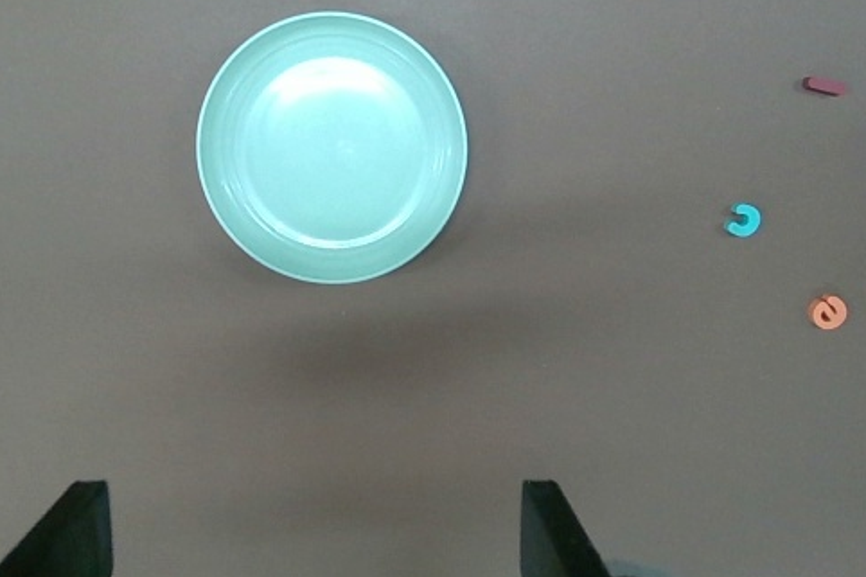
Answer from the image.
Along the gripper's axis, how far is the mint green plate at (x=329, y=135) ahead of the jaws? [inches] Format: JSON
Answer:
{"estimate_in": 14.4}
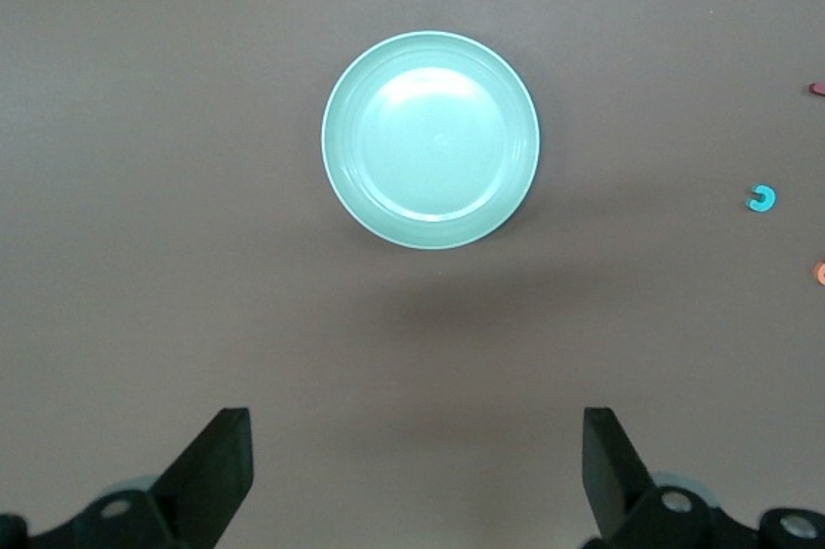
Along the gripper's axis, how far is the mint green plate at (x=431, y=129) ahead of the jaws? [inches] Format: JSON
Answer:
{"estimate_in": 14.5}
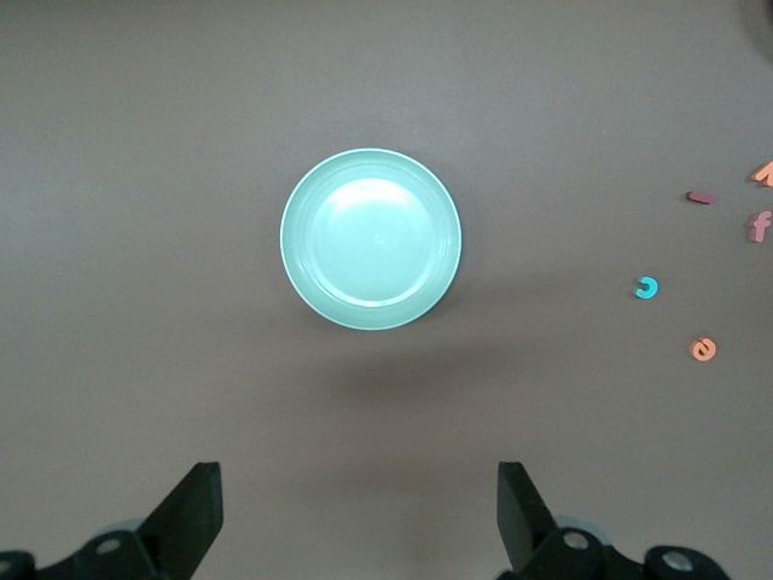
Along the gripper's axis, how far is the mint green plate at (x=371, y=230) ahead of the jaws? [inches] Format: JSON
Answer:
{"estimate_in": 14.5}
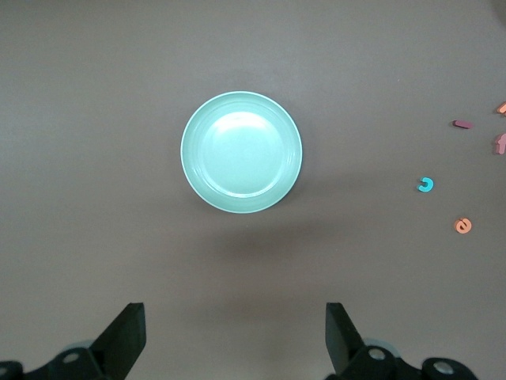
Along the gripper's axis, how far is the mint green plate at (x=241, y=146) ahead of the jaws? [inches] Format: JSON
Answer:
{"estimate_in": 14.1}
